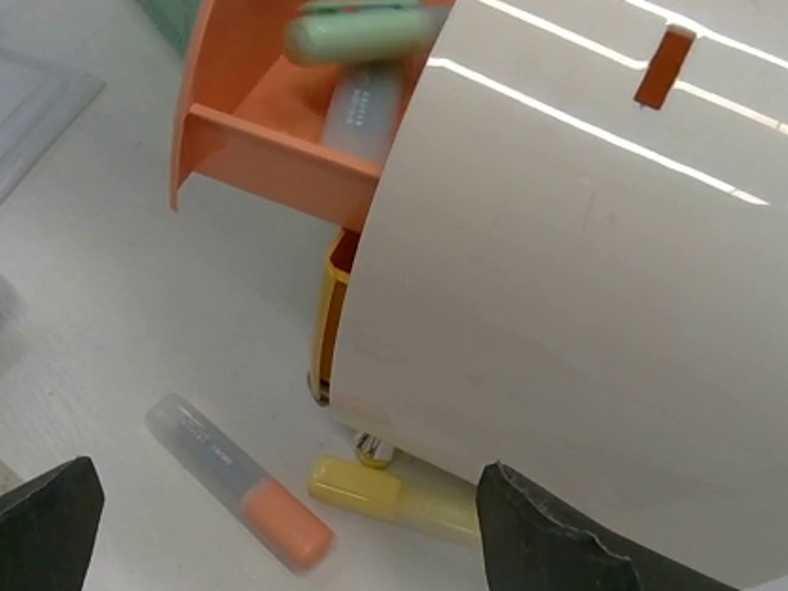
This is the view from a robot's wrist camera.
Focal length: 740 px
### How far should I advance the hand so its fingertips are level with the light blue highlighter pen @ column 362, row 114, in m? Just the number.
0.142

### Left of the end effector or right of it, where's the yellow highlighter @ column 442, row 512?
right

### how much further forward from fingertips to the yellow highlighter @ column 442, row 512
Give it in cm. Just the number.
10.8

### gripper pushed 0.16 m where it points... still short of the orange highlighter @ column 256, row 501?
no

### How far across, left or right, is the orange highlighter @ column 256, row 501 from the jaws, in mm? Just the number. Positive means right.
-25

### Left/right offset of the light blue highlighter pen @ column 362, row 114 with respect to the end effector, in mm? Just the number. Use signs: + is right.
20

